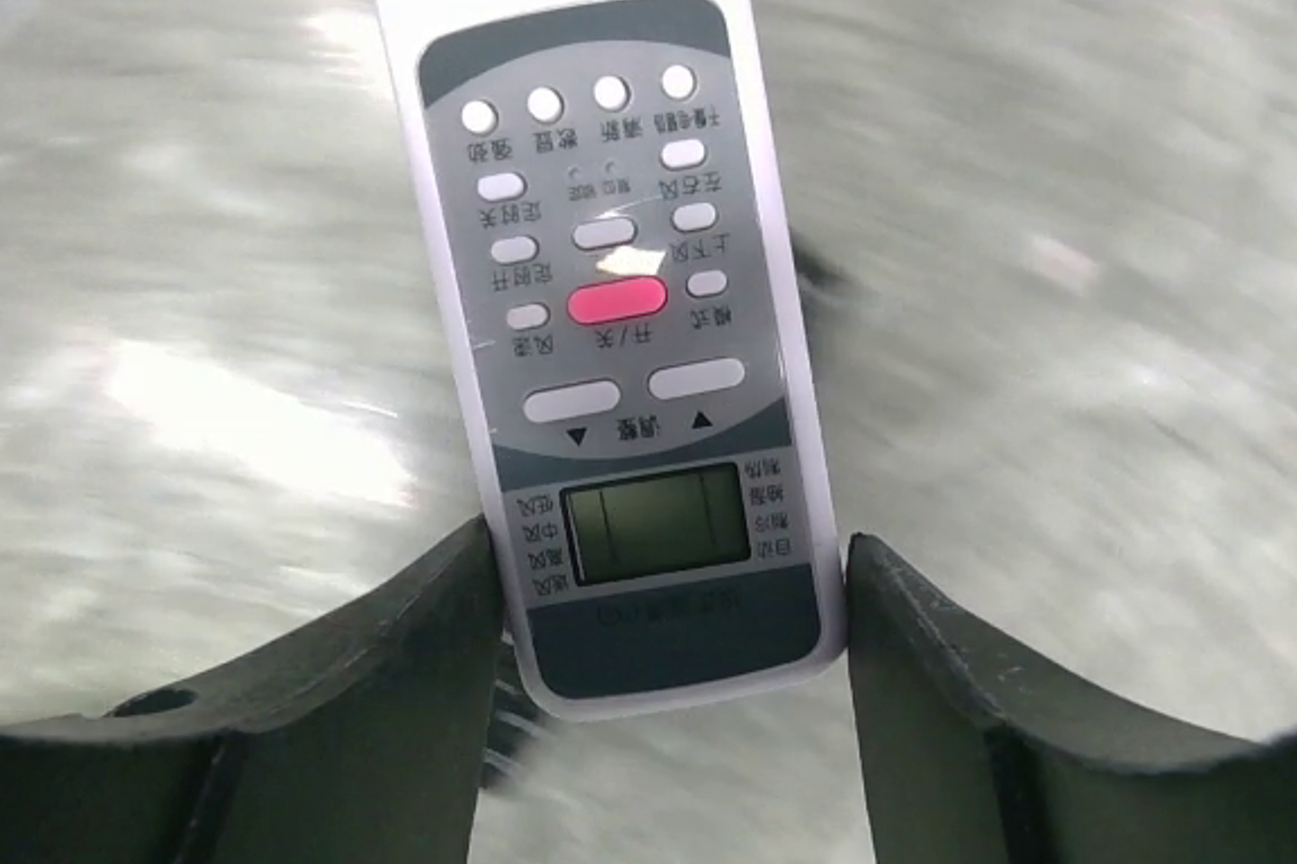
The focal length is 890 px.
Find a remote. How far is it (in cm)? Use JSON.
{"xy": [574, 59], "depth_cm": 12.7}
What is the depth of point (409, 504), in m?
0.206
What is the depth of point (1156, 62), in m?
0.215
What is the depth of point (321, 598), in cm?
20.8
